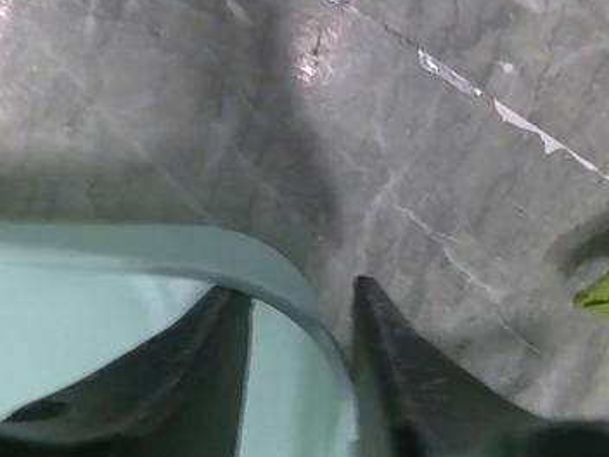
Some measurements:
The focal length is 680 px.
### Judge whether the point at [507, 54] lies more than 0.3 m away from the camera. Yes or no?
No.

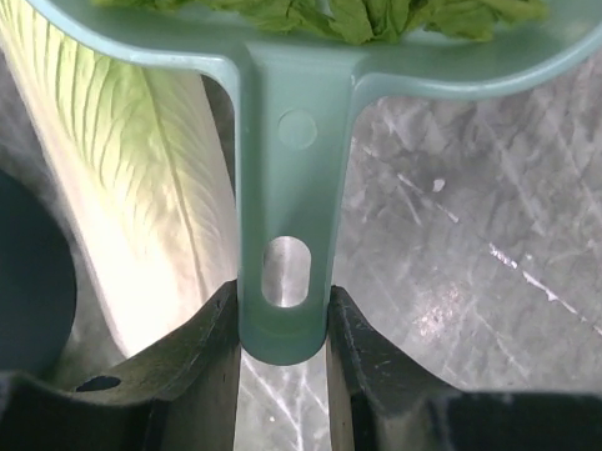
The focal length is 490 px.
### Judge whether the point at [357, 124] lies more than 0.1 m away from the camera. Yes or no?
Yes.

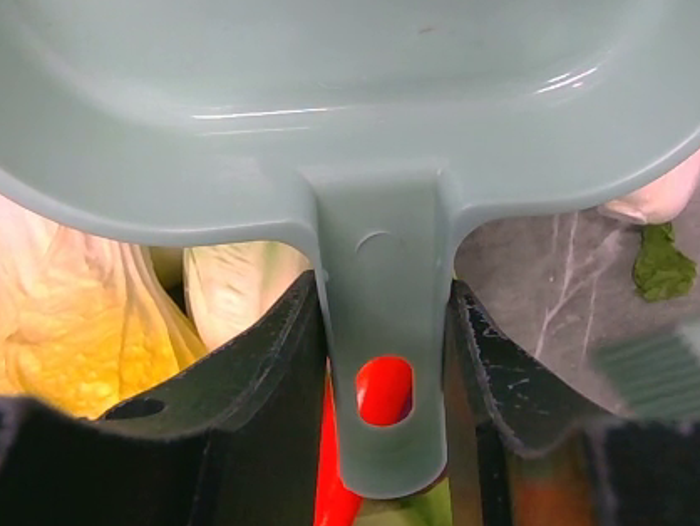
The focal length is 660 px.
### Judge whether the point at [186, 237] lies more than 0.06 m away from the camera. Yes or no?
Yes.

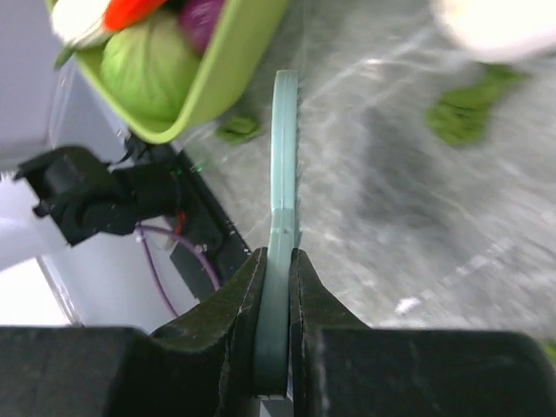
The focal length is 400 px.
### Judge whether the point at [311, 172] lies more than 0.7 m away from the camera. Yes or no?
No.

